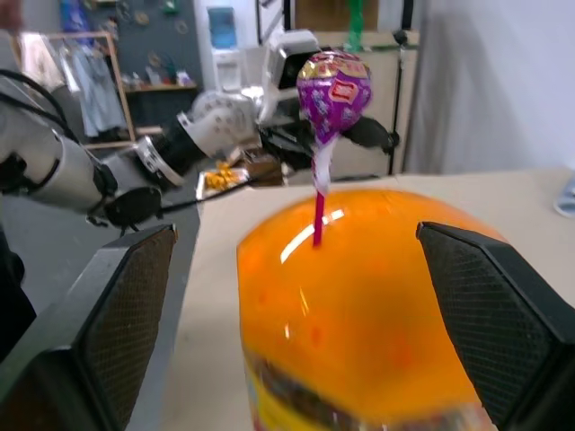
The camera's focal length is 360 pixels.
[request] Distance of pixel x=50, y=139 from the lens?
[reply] 12.4 inches
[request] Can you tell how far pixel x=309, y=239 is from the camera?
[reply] 6.2 inches
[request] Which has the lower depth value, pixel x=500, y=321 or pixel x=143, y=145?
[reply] pixel x=500, y=321
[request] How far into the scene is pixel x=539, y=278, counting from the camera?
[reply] 2.6 inches
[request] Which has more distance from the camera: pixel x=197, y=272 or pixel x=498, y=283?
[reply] pixel x=197, y=272
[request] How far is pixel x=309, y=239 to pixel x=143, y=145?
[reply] 12.1 inches
